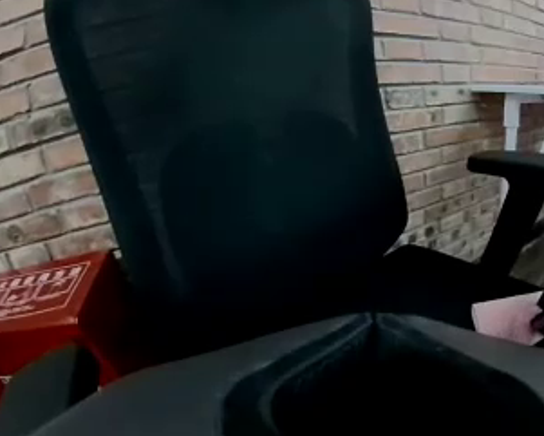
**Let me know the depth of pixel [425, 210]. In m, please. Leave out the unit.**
0.727

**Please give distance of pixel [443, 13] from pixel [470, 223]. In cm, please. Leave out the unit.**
71.1

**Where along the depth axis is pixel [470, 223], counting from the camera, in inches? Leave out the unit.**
31.3

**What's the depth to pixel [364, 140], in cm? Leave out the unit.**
43.9

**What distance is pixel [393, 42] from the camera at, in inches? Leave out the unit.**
20.7

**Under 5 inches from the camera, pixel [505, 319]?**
no

